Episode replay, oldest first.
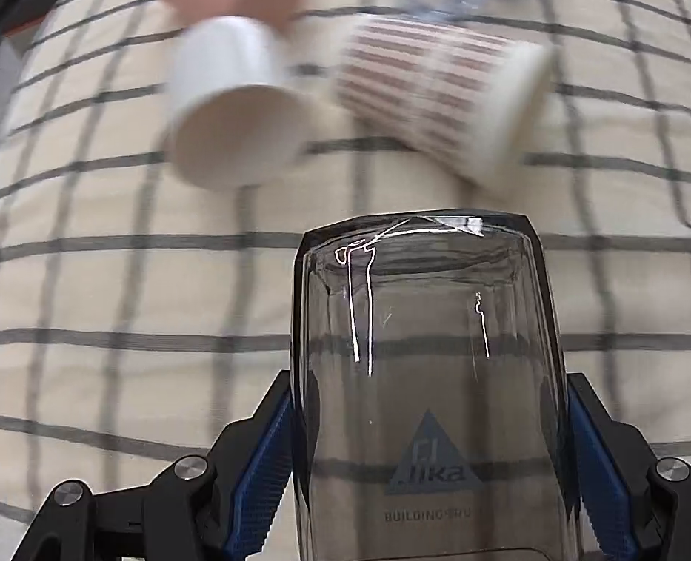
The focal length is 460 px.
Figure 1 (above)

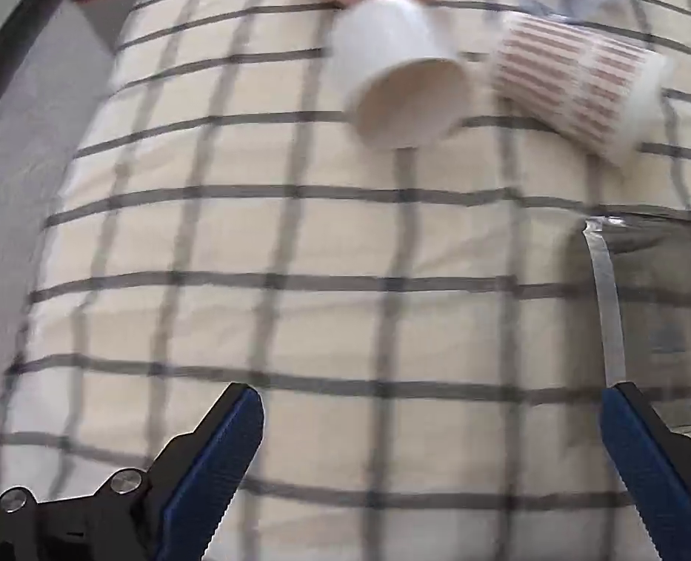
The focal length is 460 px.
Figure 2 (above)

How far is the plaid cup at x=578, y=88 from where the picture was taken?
That's 0.182 meters.
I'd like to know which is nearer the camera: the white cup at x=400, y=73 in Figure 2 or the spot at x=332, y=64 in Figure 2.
The white cup at x=400, y=73 in Figure 2 is nearer.
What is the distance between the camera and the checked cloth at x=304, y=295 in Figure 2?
0.224 meters from the camera.
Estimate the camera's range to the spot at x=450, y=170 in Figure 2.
The spot at x=450, y=170 in Figure 2 sits about 0.232 meters away.
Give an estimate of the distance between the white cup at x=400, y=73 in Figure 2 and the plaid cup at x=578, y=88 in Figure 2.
About 0.086 meters apart.
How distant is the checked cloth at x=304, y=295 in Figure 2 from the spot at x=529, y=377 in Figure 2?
That's roughly 0.115 meters.
